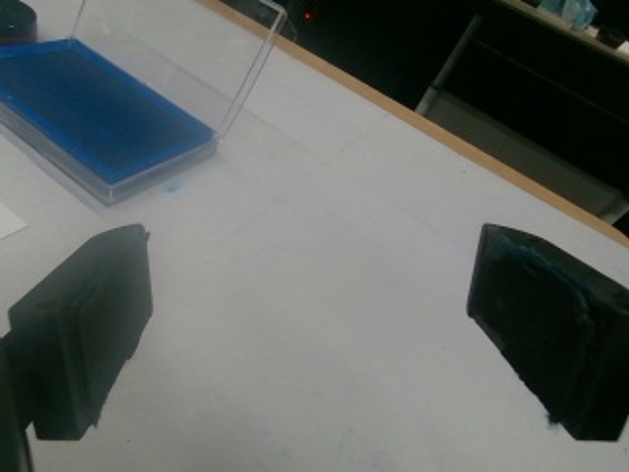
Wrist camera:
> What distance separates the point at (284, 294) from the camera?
The depth is 212 mm.
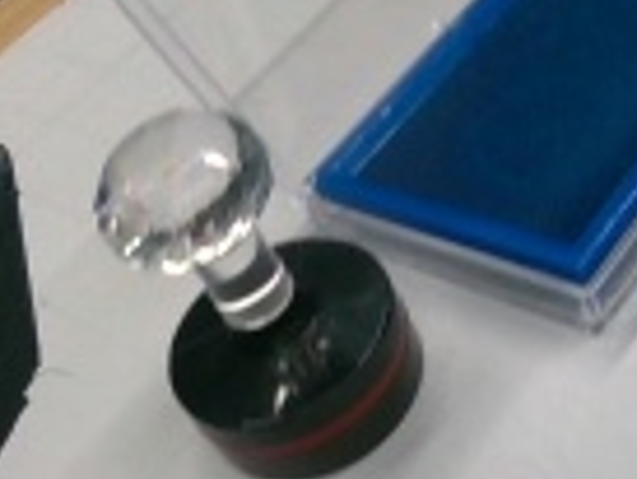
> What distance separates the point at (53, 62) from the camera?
The depth is 406 mm.
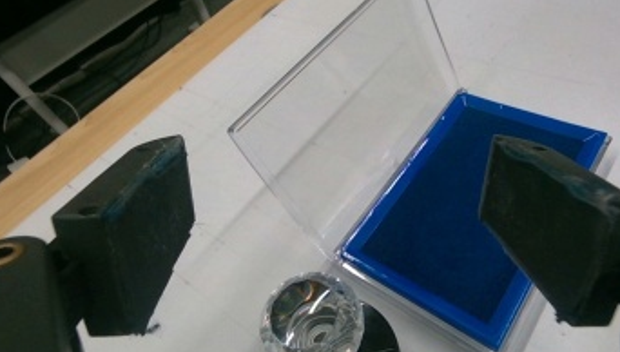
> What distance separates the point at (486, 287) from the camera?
The depth is 171 mm.
